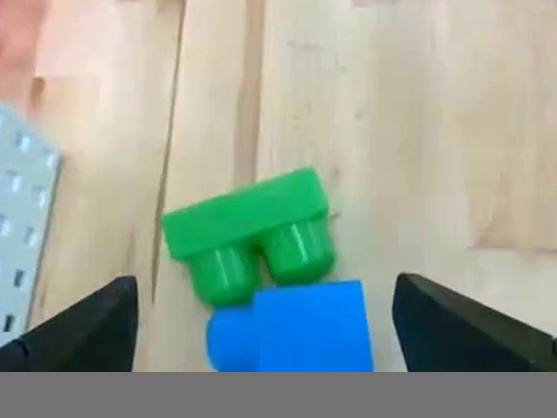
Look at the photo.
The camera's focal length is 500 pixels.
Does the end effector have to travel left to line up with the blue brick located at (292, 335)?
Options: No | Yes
No
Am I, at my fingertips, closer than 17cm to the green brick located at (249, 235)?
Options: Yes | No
Yes
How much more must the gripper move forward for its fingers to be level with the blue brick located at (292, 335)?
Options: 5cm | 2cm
5cm
